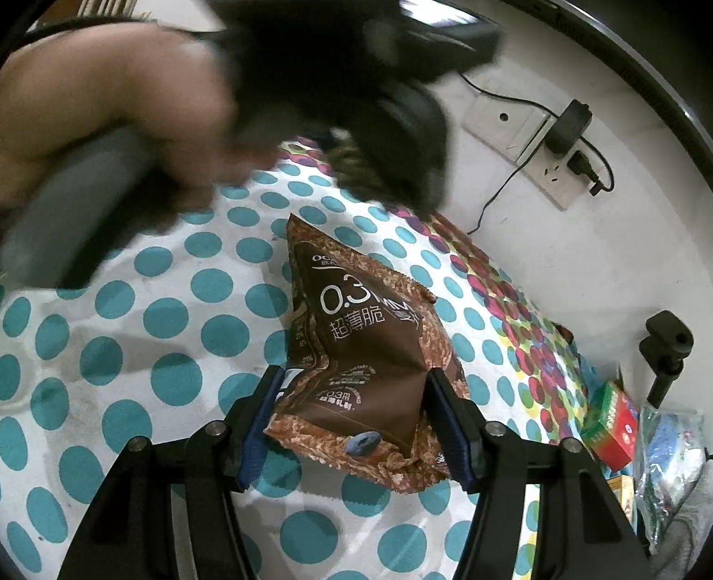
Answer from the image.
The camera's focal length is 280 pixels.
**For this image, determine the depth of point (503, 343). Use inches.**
8.8 inches

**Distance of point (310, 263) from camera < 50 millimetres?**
No

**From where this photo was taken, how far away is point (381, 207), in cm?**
28.4 centimetres

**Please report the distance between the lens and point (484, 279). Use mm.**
286 millimetres

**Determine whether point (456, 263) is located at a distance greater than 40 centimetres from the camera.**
No

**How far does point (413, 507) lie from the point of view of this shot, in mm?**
103 millimetres

